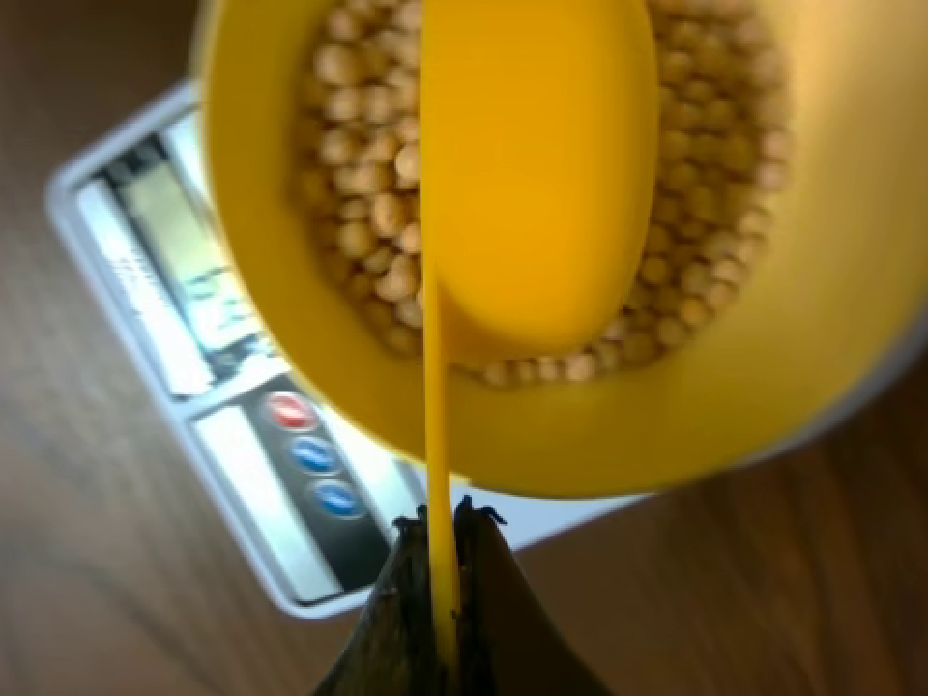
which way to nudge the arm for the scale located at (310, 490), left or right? Left
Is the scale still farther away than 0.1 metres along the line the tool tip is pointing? No
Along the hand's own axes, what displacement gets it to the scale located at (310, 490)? 0.035 metres to the left, 0.042 metres down and 0.076 metres forward
